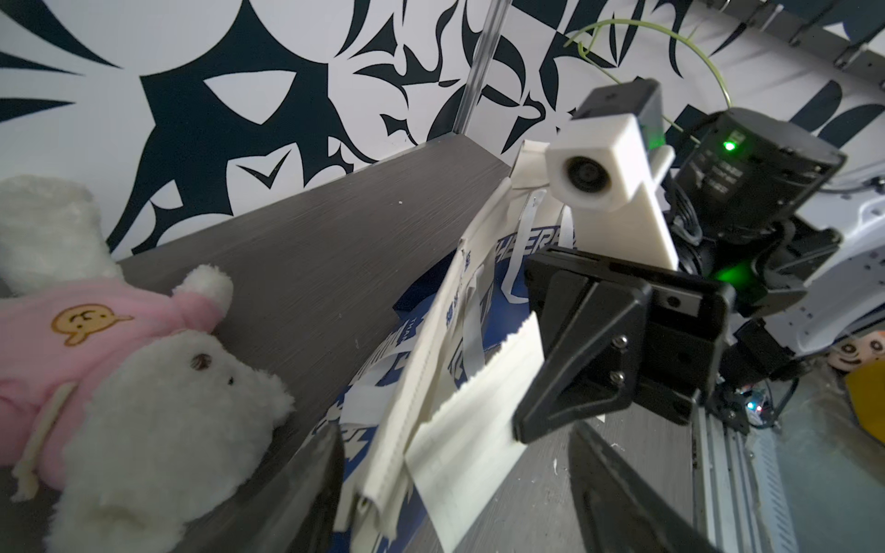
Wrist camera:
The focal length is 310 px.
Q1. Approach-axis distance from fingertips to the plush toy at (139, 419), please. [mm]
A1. 66 mm

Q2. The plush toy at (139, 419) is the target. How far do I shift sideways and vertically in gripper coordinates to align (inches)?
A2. Left by 7.5 in and down by 3.0 in

